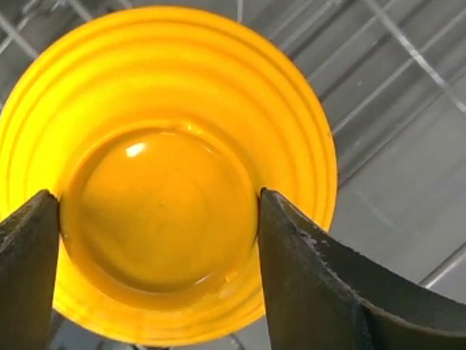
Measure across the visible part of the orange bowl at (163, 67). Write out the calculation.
Physical size ≈ 10.5 cm
Edges: (56, 309), (262, 36)
Size in the image = √((262 - 56)² + (309 - 36)²) = 342 px
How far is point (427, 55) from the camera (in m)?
0.296
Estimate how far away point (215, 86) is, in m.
0.148
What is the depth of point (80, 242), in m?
0.145
